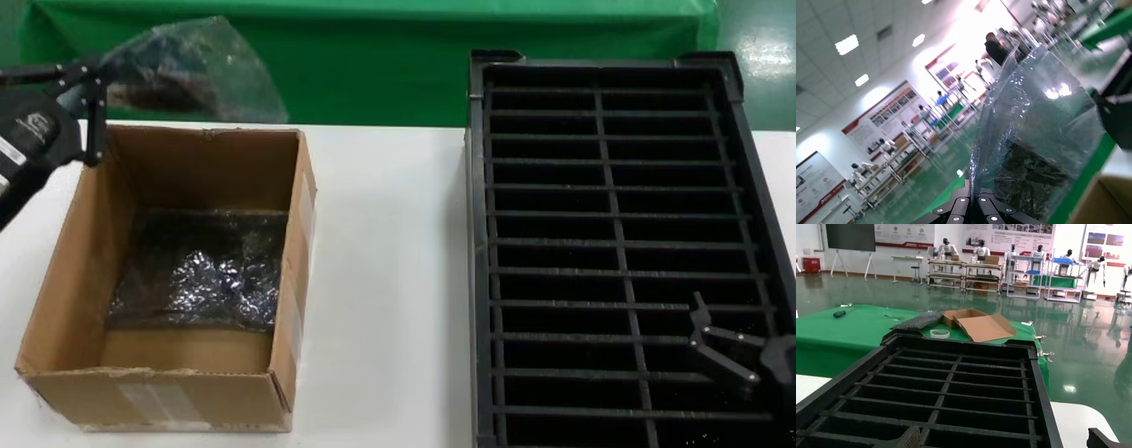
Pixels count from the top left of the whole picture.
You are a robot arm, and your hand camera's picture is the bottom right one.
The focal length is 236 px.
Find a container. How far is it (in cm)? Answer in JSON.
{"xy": [963, 391], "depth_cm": 41.1}
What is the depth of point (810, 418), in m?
0.296
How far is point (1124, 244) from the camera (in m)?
6.355
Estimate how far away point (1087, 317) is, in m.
5.133
